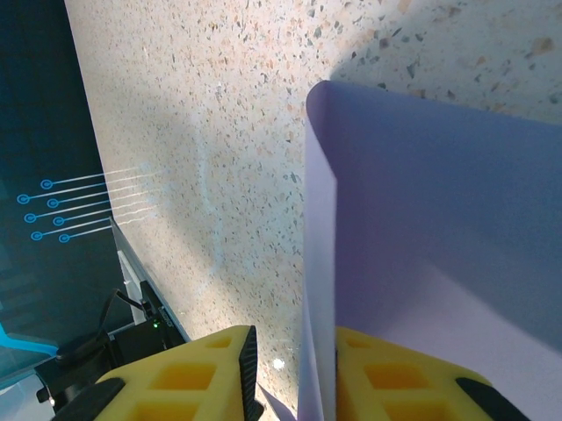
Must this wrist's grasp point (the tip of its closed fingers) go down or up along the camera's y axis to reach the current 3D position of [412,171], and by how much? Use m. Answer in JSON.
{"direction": "up", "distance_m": 0.047}

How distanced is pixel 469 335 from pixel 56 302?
2.568 ft

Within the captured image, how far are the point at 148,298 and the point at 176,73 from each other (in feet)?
1.19

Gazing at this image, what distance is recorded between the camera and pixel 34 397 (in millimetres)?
348

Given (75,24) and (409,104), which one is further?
(75,24)

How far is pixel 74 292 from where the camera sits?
69.2 centimetres

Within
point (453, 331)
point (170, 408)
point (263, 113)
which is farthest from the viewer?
point (263, 113)

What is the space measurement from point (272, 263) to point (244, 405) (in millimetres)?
116

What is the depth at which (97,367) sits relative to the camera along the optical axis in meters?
0.39

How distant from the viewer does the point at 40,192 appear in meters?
0.59

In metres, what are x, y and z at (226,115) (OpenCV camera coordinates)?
(-0.031, -0.054, 0.188)

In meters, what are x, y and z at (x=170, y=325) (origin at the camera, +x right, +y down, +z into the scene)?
(-0.146, 0.146, 0.447)

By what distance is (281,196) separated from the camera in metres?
0.17

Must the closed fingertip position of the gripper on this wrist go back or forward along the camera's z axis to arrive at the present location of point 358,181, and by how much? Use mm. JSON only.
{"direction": "forward", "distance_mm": 26}

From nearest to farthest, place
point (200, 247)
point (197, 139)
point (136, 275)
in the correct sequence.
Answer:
1. point (197, 139)
2. point (200, 247)
3. point (136, 275)

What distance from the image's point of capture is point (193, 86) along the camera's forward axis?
21.2cm

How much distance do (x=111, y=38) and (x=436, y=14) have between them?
1.141 feet

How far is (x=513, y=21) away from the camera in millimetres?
74

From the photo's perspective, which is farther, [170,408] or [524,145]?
[524,145]

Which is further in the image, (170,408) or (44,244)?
(44,244)

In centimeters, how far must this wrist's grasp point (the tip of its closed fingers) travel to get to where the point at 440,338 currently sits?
5.2

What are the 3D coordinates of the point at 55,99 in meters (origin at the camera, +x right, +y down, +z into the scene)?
(-0.362, -0.183, 0.544)

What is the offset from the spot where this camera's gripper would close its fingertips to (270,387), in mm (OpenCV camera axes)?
(-9, 86, 146)

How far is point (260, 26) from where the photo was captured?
144 millimetres

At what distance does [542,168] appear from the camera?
0.248 ft

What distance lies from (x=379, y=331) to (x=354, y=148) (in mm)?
70

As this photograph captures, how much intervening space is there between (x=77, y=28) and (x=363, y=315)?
0.54 m
